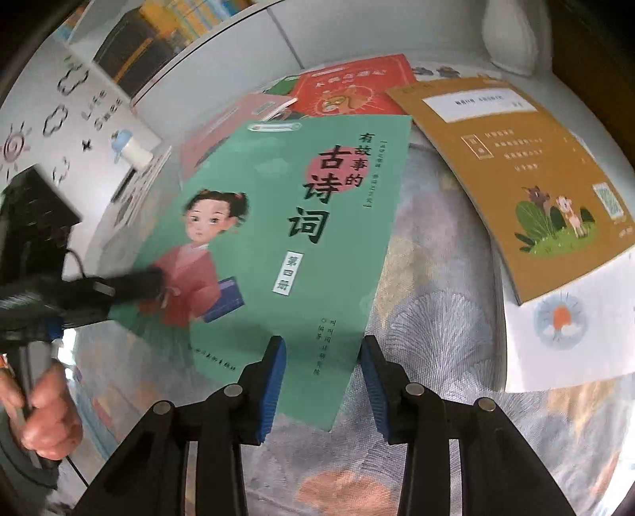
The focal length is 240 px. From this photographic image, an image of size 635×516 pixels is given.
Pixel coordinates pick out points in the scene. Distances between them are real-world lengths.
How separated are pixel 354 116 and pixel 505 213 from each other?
0.155m

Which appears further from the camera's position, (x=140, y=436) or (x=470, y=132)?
(x=470, y=132)

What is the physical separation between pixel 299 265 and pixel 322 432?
0.320ft

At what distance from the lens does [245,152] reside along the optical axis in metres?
0.211

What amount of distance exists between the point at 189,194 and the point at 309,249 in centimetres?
15.0

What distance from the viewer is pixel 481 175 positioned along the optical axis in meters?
0.116

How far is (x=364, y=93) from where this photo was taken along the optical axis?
7.78 inches

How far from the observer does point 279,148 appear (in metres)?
0.198

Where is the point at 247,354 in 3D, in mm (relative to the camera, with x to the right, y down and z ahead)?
(-45, 47, 139)

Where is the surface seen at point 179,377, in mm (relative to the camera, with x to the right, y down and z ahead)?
(-112, 79, 159)

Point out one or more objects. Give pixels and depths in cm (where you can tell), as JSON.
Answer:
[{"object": "pink book", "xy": [222, 131], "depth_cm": 32.2}, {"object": "patterned tablecloth", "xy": [436, 317], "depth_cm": 11.0}, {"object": "wall sticker", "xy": [99, 106]}, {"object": "green book", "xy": [277, 246], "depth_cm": 15.9}, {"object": "brown book", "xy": [516, 178], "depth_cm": 10.6}, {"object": "white book", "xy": [563, 333]}]

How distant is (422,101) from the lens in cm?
16.1

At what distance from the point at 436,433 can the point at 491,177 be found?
0.462 ft

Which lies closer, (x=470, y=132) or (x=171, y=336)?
(x=470, y=132)

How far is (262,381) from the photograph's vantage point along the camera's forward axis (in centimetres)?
8.1

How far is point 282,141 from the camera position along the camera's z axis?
7.91 inches

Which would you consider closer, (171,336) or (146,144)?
(171,336)

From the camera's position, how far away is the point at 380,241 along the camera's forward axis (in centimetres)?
13.7
